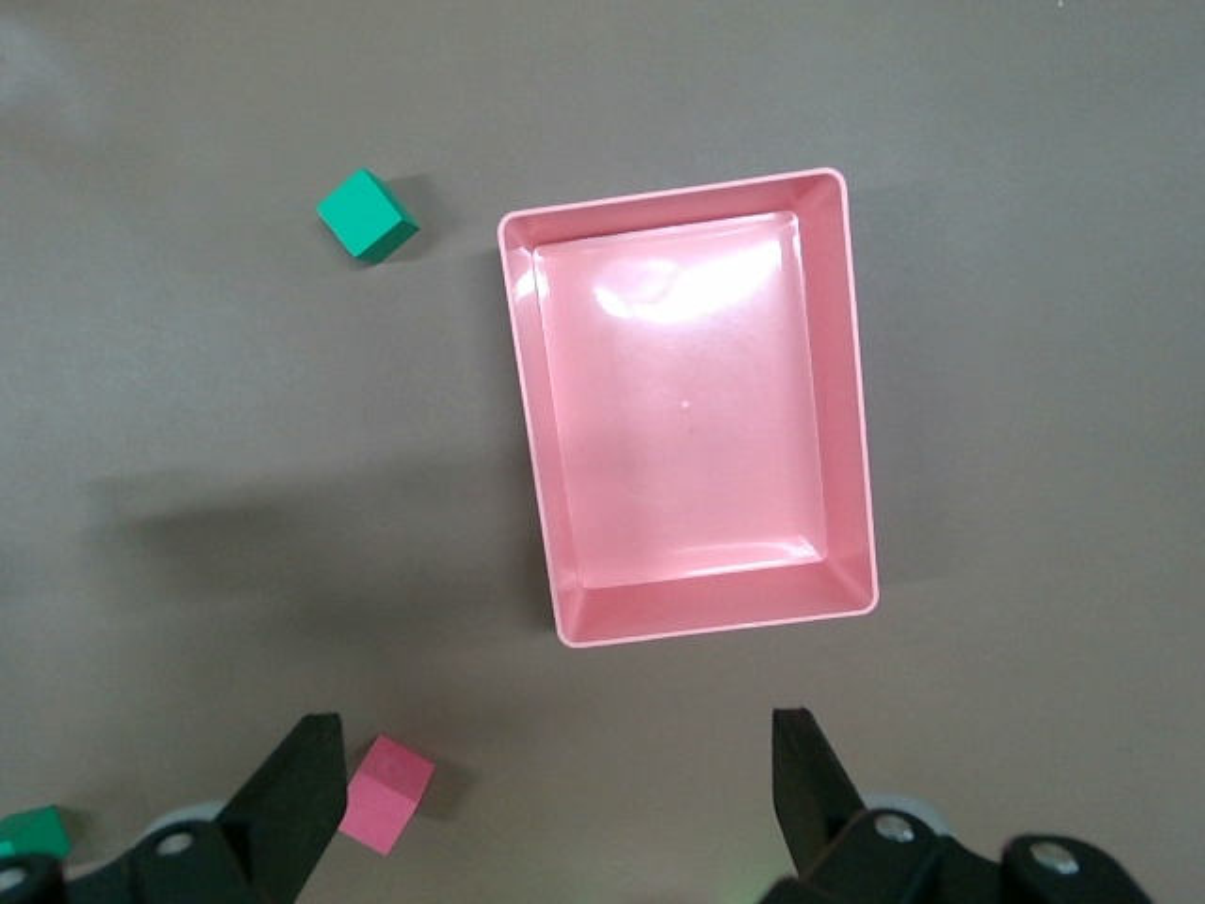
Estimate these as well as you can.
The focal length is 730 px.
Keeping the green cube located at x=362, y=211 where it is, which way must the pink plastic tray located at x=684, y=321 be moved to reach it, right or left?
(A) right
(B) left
(B) left
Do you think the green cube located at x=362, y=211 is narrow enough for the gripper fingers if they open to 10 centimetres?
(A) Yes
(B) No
(A) Yes
